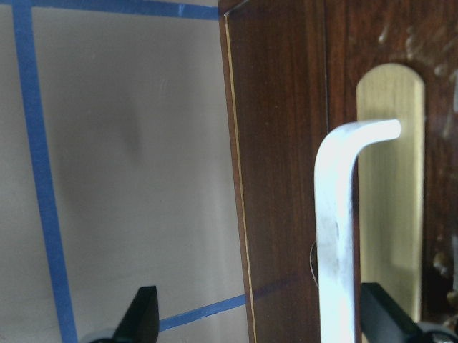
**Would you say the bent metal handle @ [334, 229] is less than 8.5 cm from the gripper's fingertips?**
Yes.

